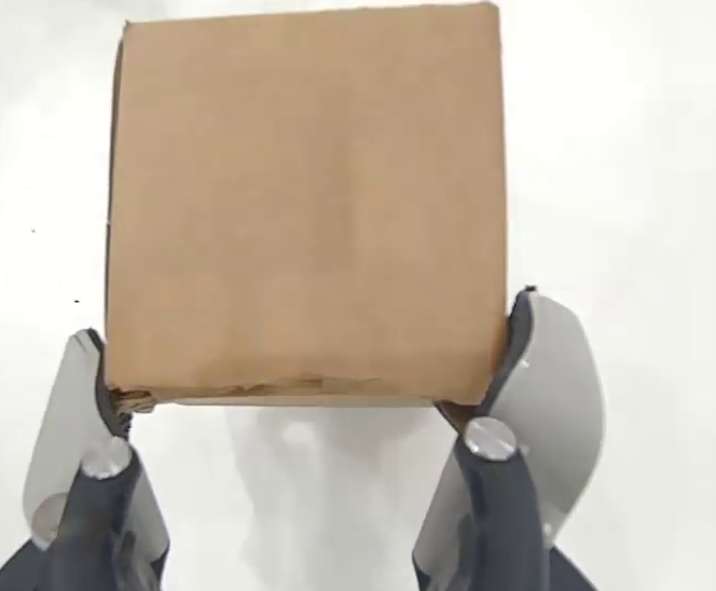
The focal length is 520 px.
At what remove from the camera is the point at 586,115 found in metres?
0.19

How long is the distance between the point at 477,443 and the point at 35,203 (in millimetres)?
237

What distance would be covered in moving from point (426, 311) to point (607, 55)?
150 mm

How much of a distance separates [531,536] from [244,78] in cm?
9.7

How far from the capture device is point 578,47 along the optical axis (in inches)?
7.55

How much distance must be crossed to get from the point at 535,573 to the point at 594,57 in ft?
0.61

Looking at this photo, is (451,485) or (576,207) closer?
(451,485)

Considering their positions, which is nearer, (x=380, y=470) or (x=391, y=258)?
(x=391, y=258)

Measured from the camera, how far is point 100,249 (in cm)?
21.9

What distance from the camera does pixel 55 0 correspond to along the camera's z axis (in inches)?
9.52

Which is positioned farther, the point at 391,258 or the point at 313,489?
the point at 313,489

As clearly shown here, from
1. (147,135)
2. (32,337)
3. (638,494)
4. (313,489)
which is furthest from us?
(32,337)

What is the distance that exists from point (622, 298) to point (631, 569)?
0.292 ft

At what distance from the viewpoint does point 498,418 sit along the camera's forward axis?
8.6 cm

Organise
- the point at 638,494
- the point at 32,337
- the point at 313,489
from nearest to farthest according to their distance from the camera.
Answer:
the point at 638,494 → the point at 313,489 → the point at 32,337

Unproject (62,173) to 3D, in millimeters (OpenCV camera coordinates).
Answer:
(-139, -58, 228)

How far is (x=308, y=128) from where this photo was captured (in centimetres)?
10.1

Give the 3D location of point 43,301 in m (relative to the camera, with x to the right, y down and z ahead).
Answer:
(-0.144, 0.001, 0.222)

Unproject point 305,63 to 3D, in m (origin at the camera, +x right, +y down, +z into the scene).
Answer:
(-0.011, -0.047, 0.103)

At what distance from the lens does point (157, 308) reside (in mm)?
99

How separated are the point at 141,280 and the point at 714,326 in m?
0.17

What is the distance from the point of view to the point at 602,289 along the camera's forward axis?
0.18m

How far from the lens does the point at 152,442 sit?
0.20 meters
